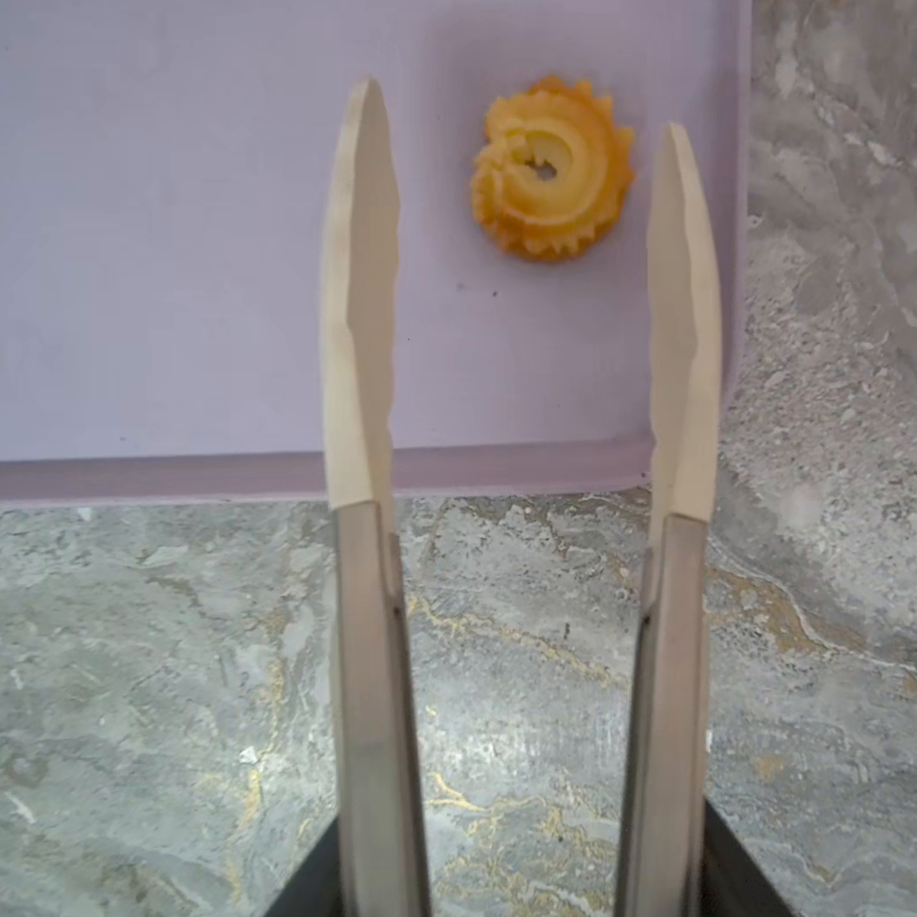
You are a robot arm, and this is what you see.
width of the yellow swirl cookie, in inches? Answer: 1.5
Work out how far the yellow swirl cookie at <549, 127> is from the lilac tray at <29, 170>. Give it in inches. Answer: 5.6
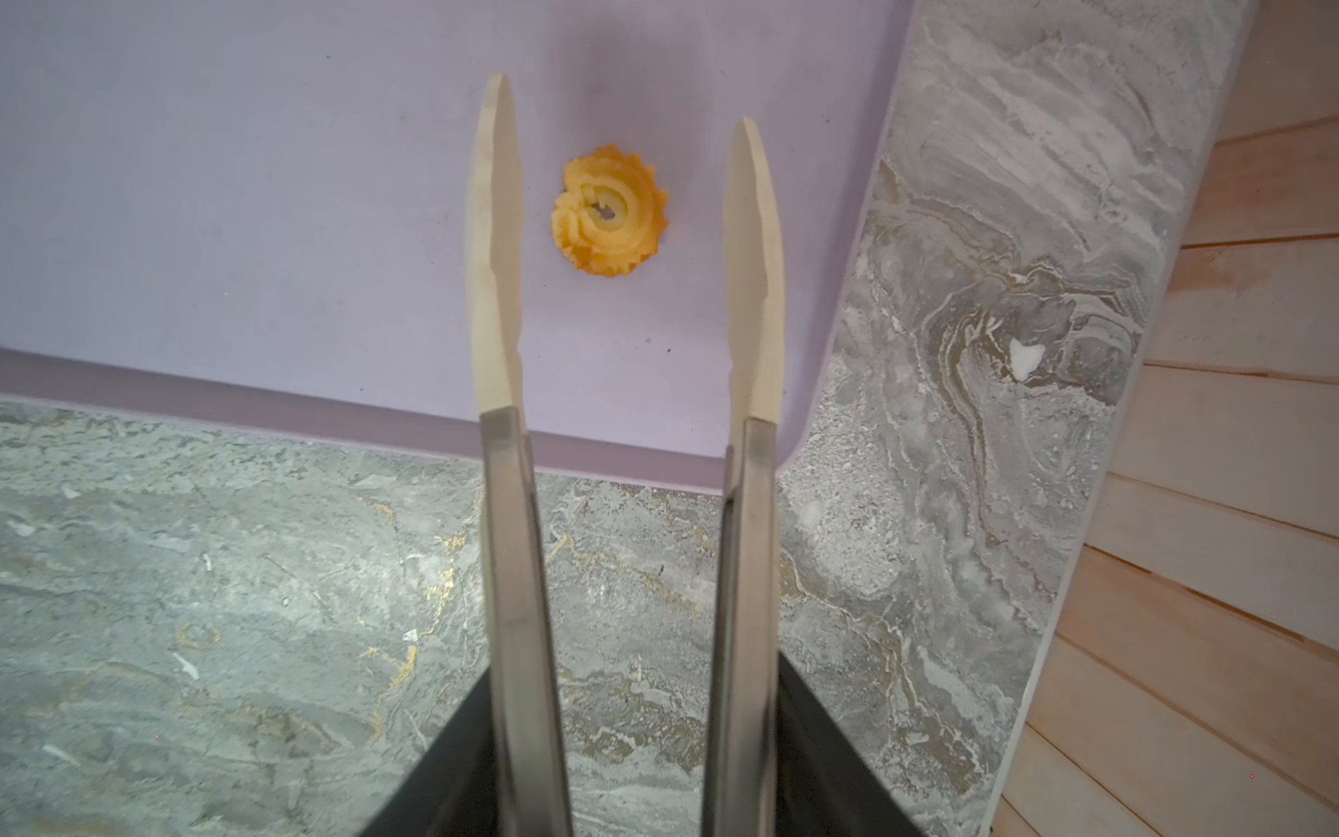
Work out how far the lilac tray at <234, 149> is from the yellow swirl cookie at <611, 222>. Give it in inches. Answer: 4.7
